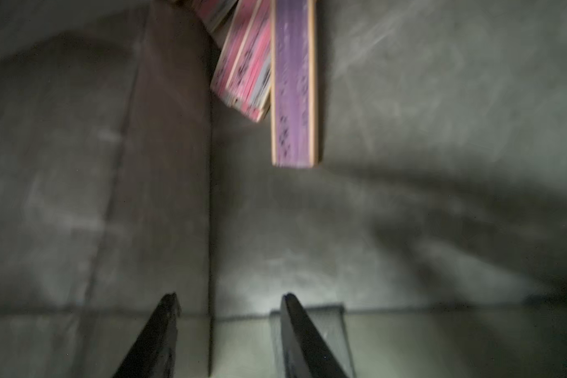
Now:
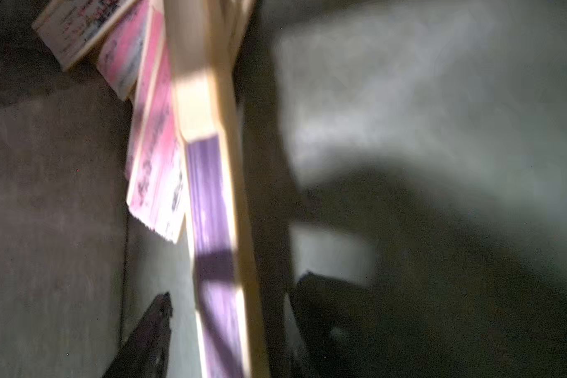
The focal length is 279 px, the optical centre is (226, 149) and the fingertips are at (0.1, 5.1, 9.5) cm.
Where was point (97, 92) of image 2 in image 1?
[193, 22]
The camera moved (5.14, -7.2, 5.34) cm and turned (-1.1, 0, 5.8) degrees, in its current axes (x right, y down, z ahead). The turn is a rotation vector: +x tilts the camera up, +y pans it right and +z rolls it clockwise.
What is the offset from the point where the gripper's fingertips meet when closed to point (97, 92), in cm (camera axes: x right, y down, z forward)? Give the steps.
Same point in image 1: (193, 22)
Lens distortion: small
Without the rotation = (193, 22) rotated by (1.1, 0, -5.8) degrees = (180, 20)
Disparity in x = 180 - 97 = 83 px
Pixels from centre = 180 - 226 = -46 px
Depth = (focal length × move right - pixels from centre × move ahead) / disparity = (279 × 5.14 - (-46) × 5.34) / 83 = (1434.06 - (-245.64)) / 83 = 1679.7 / 83 = 20.2 cm
Right of the camera ≈ -9.4 cm
Down from the camera ≈ -3.9 cm
From the fingertips = (right, down, depth) - fingertips = (-9.4, -3.9, 20.2) - (0.1, 5.1, 9.5) = (-9.5, -9.0, 10.7) cm
Is that point where the fingertips would close? no
